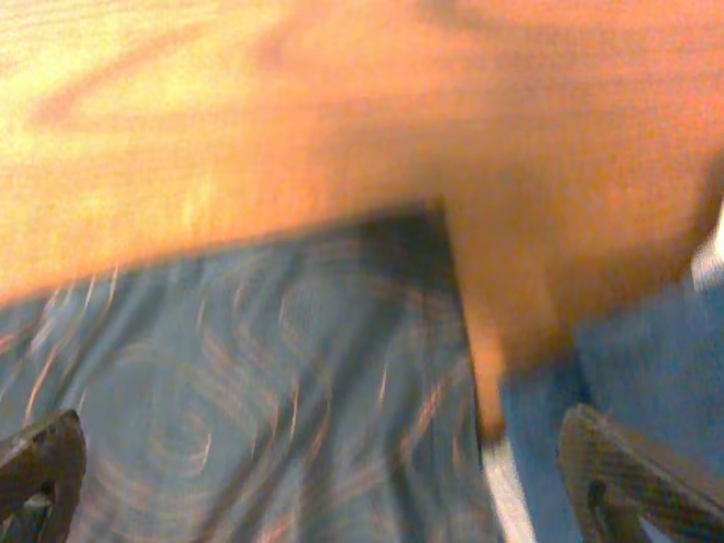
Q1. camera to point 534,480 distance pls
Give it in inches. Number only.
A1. 7.5

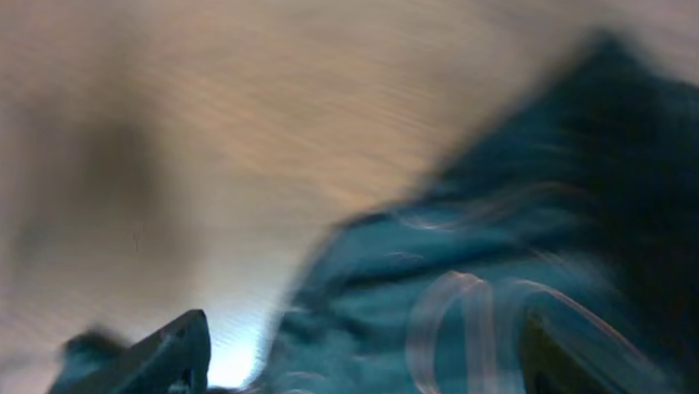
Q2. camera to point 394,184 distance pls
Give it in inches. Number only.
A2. 12.6

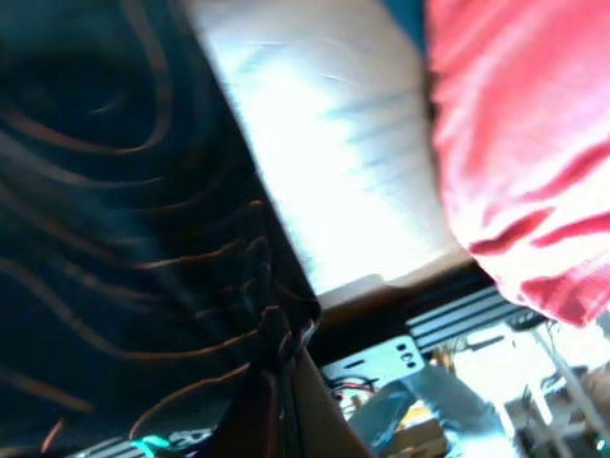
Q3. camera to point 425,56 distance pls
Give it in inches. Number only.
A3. 6.6

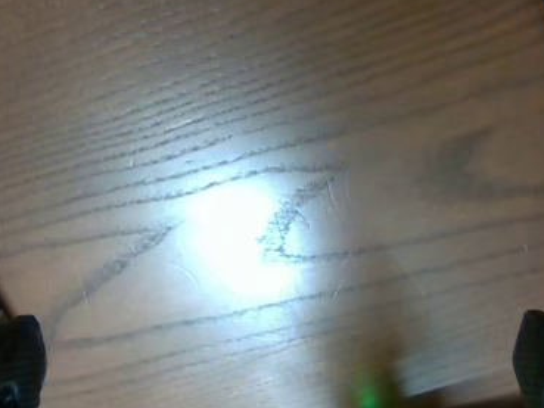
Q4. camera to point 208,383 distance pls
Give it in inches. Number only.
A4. 11.5

